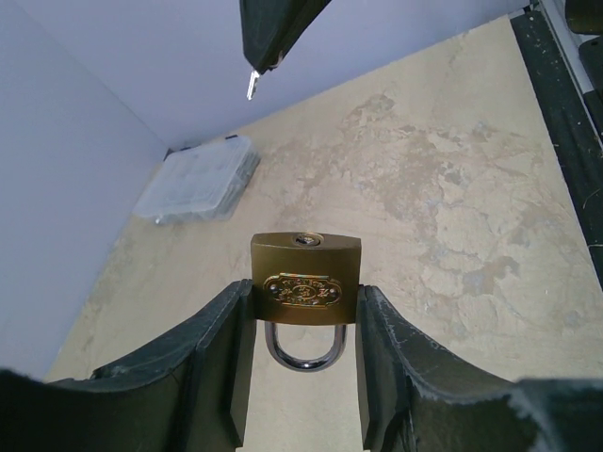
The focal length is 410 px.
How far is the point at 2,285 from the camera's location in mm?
601

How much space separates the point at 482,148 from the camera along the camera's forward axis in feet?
1.360

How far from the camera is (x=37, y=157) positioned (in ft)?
2.230

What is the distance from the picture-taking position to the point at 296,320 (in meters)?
0.138

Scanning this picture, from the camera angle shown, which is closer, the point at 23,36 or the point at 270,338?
the point at 270,338

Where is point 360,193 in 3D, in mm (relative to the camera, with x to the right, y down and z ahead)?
(70, -38, 476)

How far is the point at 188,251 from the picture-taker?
1.973 ft

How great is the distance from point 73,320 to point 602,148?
748 mm

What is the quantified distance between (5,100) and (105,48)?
185mm

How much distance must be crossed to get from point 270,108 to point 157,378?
754 mm

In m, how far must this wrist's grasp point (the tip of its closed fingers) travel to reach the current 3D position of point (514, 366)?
0.212

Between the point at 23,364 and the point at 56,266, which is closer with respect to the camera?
the point at 23,364

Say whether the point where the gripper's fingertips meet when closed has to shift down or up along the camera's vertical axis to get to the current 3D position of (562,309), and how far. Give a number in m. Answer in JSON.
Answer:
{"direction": "down", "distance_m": 0.036}

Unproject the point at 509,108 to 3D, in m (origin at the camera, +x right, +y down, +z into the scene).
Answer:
(0.228, -0.129, 0.428)

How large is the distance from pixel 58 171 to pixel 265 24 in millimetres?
627

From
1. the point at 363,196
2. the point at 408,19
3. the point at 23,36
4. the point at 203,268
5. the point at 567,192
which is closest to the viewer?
the point at 567,192

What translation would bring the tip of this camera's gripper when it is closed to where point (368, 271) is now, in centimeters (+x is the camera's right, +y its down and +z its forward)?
(6.5, 2.0, 25.2)

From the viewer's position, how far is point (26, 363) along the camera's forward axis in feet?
1.978

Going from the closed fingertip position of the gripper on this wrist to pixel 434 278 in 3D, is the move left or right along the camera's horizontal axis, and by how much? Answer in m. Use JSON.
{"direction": "right", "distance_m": 0.118}

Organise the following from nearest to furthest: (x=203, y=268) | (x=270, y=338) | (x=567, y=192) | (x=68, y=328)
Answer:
(x=270, y=338), (x=567, y=192), (x=203, y=268), (x=68, y=328)

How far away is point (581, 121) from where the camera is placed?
0.371m

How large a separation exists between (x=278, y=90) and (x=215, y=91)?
0.123 metres

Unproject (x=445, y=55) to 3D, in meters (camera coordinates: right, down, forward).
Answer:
(0.201, -0.239, 0.552)

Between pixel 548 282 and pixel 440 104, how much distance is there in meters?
0.278

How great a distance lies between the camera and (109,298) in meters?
0.645

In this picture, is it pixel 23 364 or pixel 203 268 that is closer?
pixel 203 268

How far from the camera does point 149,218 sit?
683 millimetres
